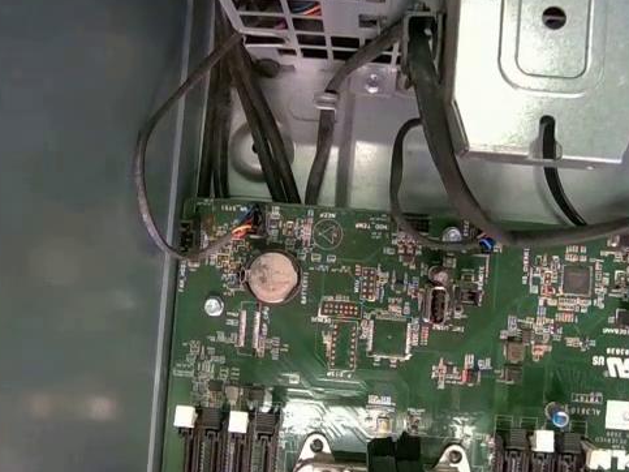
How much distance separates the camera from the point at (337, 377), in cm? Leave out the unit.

20.8

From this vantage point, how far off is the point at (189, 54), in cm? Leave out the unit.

21.0

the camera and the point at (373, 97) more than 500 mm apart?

No

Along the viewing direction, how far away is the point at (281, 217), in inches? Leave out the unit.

8.4

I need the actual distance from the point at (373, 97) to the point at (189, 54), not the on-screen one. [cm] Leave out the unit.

7.8

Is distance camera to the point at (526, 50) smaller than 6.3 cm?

No

